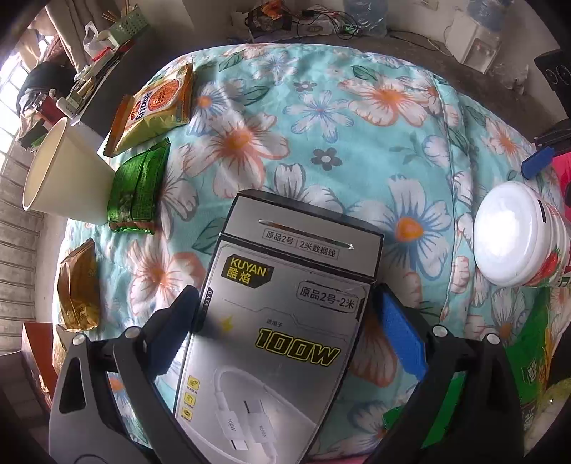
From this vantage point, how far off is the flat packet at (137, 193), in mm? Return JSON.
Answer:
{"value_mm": 129}
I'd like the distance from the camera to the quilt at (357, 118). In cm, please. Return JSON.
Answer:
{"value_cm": 12.8}
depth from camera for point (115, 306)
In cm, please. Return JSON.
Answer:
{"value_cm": 12.1}
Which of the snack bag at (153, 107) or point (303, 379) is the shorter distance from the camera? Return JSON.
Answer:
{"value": "point (303, 379)"}
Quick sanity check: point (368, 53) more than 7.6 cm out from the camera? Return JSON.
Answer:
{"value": true}
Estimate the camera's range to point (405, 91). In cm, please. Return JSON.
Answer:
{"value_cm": 13.1}
